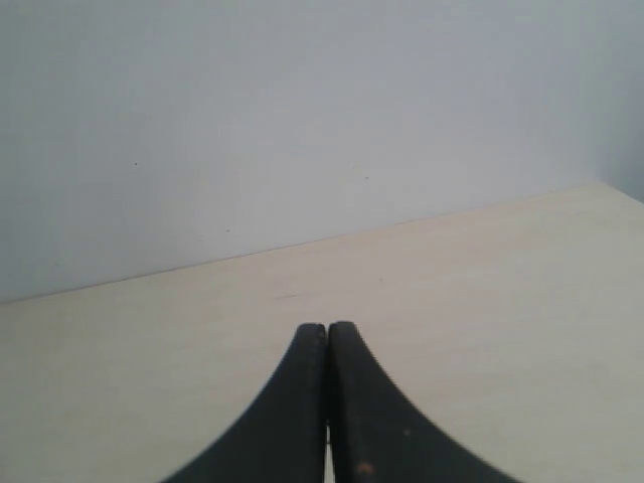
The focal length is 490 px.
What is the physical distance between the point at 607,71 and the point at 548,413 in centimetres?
43.2

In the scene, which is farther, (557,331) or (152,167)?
(152,167)

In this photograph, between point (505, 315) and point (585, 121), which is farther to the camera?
point (585, 121)

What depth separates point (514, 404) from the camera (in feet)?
1.22

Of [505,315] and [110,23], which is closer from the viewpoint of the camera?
[505,315]

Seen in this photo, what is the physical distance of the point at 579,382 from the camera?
1.242 ft

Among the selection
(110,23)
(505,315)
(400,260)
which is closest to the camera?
(505,315)

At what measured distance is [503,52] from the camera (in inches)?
22.60

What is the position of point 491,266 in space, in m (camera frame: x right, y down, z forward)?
(0.187, 0.049, 0.546)

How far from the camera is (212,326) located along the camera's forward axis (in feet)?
1.79

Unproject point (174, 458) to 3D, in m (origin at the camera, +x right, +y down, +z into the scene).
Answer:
(-0.113, 0.184, 0.389)

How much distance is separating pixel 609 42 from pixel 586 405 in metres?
0.43

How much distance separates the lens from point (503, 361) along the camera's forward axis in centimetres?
41.3

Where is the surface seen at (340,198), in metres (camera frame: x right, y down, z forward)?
(0.026, -0.030, 0.653)

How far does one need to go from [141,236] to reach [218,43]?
273mm

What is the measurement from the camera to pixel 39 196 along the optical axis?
0.62m

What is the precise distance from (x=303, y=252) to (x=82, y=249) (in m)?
0.29

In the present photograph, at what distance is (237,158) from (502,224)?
0.34 m

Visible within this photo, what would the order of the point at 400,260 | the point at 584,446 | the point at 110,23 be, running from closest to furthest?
1. the point at 584,446
2. the point at 110,23
3. the point at 400,260

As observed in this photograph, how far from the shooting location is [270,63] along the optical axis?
559 millimetres

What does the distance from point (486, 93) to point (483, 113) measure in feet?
0.08

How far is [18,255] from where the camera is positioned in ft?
2.16

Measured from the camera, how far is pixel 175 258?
26.75 inches
